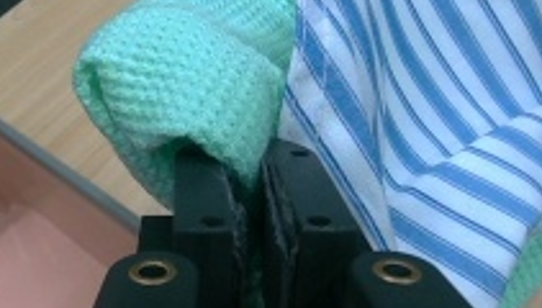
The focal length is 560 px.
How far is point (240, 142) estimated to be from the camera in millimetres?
100

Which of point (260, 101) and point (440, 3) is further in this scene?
point (440, 3)

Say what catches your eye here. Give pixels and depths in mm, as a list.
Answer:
- blue-striped cloth (479, 80): 134 mm
- green waffle cloth (209, 42): 104 mm

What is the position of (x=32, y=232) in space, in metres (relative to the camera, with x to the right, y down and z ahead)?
(-0.139, 0.045, 0.306)

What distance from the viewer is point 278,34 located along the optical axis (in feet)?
0.39

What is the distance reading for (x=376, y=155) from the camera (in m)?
0.12

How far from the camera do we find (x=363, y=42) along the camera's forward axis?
0.12 metres

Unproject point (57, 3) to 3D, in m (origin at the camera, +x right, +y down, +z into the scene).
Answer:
(-0.174, -0.123, 0.444)

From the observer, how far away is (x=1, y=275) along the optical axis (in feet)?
0.95

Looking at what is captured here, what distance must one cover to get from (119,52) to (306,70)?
36 millimetres

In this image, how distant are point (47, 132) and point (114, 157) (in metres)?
0.06

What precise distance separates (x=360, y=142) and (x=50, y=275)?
23.6cm

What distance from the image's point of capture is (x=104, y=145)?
1.150 ft

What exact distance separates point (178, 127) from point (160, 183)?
0.057ft

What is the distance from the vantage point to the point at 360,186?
0.11 metres

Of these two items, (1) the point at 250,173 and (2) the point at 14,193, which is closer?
(1) the point at 250,173

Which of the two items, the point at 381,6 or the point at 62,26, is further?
the point at 62,26

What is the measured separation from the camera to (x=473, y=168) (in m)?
0.12
